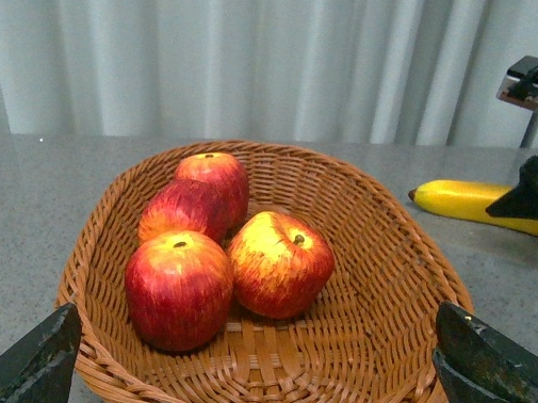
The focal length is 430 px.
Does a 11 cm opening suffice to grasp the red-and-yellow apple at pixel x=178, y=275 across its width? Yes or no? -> Yes.
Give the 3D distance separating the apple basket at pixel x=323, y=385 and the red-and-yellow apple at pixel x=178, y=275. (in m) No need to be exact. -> 0.10 m.
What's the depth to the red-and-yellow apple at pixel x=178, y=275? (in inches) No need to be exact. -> 9 in.
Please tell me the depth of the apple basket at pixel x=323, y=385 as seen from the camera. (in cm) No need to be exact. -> 24 cm.
